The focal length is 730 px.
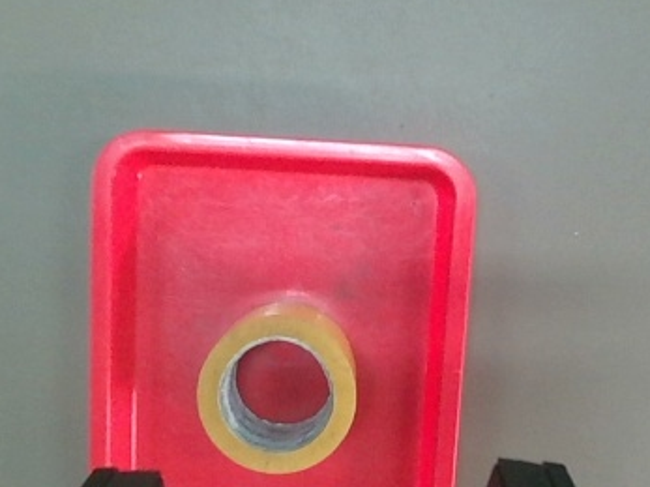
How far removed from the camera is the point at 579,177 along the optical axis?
517 mm

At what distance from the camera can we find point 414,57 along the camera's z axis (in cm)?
51.5

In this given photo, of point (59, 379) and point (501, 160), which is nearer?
point (501, 160)

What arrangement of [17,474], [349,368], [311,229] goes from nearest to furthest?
1. [349,368]
2. [311,229]
3. [17,474]

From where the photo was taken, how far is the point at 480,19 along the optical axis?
508 mm

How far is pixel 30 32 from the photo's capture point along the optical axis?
0.531 m

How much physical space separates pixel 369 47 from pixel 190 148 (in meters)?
0.145

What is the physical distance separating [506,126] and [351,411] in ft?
0.756

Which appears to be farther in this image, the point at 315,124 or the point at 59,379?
the point at 59,379

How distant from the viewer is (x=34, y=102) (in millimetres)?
537

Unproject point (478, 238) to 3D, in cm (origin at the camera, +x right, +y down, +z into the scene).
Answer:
(11.3, -0.3, 52.8)

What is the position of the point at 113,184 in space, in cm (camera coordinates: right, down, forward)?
(-14.6, -4.1, 51.4)

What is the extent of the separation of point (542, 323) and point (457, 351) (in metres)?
0.073

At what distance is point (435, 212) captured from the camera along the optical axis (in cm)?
52.4

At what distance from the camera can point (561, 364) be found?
0.535m

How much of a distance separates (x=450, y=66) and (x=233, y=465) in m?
0.340

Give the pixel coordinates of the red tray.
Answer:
[147,268]

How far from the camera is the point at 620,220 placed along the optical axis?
519mm
